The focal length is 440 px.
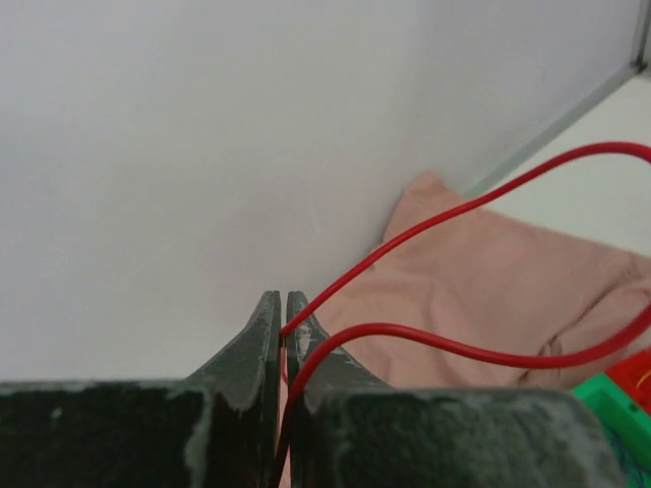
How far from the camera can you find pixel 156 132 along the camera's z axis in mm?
398

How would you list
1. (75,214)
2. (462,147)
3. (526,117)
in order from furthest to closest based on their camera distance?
(526,117)
(462,147)
(75,214)

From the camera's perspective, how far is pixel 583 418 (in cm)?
3.4

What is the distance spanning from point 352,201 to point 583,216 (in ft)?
1.002

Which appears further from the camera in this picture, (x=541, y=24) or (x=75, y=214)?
(x=541, y=24)

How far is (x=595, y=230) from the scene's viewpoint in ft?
1.922

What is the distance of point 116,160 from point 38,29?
0.118 meters

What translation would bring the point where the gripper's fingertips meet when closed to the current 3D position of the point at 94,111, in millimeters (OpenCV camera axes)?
(-184, -133, 210)

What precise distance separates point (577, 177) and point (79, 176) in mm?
637

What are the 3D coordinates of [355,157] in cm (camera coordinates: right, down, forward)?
(3.6, -10.8, 55.1)

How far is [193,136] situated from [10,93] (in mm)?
154

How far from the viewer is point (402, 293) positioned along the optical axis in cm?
58.1

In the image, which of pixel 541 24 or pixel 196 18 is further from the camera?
pixel 541 24

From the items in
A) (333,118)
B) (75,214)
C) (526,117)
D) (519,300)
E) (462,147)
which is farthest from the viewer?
(526,117)

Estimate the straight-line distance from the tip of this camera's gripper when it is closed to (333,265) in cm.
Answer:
48.3

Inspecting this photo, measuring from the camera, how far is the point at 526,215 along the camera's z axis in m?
0.636

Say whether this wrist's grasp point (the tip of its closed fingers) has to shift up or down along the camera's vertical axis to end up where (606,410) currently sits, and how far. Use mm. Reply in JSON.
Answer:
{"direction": "down", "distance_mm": 131}

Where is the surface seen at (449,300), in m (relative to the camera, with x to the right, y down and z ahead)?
(0.152, 0.070, 0.560)

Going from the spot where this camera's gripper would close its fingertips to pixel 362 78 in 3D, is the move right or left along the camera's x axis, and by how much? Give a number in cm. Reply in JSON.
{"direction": "right", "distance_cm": 5.4}

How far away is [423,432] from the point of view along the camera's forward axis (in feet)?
0.104

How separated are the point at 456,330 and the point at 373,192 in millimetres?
206

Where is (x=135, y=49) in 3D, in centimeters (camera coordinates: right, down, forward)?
(-15.8, -16.3, 35.3)

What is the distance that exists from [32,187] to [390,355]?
1.377ft

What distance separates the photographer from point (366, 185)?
58.7 centimetres

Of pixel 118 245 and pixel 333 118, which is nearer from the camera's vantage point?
pixel 118 245

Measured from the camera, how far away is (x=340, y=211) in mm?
585

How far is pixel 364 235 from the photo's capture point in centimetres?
63.5
